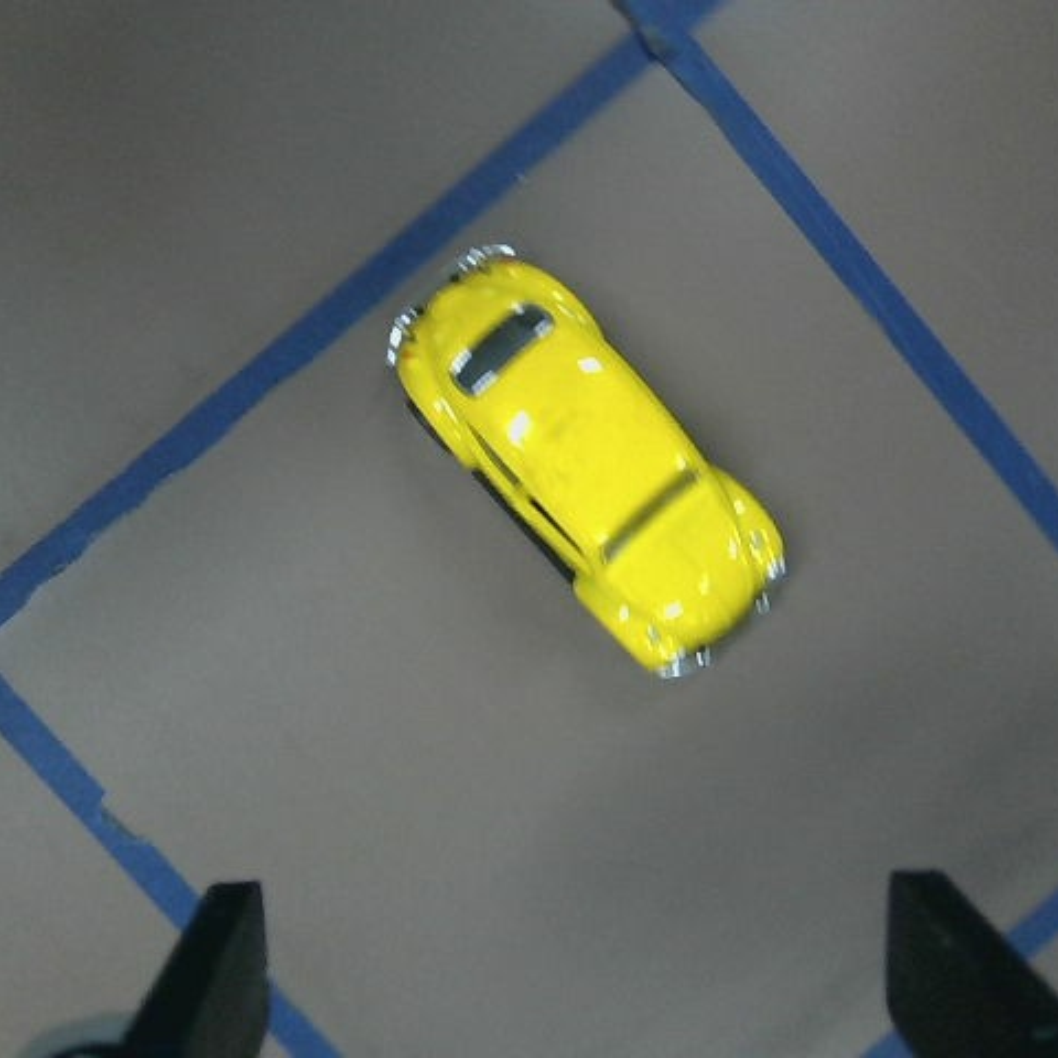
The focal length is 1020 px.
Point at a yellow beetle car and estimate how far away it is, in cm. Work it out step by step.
Location: (580, 463)
Edges: (438, 291), (737, 627)
Span in pixels = √((737 - 438)² + (627 - 291)²) = 450 px
True span ≈ 10.8 cm
Depth = focal length · true span / span in pixels = 1020 · 10.8 / 450 = 24.5 cm
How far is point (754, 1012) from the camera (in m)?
0.27
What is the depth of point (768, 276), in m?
0.26
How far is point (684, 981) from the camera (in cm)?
26.9
